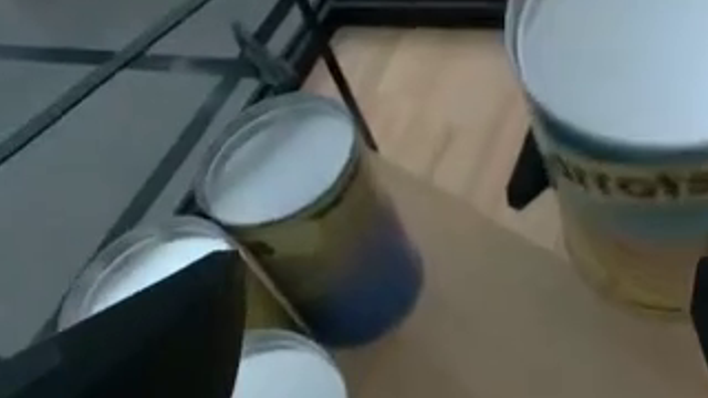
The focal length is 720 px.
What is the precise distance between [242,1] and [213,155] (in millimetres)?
2118

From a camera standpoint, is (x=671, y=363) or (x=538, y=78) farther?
(x=671, y=363)

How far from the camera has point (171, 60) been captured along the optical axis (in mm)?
2184

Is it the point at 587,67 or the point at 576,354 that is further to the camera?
the point at 576,354

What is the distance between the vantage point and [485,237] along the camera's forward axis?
0.350 m

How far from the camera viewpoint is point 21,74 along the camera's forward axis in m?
2.446

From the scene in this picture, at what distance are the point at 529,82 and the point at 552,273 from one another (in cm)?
19.2

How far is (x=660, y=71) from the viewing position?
142 millimetres

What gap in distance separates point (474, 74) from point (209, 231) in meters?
0.265

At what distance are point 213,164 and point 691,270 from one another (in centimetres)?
18.6

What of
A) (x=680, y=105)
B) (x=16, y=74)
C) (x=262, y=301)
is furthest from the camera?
(x=16, y=74)

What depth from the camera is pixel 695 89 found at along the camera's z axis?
0.452 ft

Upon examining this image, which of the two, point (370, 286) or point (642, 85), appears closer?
point (642, 85)

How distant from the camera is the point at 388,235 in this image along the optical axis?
30.8 centimetres

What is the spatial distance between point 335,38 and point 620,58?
0.422 meters

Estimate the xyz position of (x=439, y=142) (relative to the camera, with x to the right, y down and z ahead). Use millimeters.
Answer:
(55, -36, 448)

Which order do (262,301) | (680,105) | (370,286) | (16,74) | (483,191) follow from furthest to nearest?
(16,74)
(483,191)
(370,286)
(262,301)
(680,105)

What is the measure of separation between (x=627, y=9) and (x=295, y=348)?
13.9 cm

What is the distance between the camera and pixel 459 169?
0.429 meters

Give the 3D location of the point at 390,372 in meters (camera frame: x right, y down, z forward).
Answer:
(0.017, 0.077, 0.320)

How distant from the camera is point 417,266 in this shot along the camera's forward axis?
0.339 metres

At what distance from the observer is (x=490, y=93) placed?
460 mm

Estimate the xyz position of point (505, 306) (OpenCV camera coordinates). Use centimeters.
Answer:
(7.0, 4.9, 32.3)
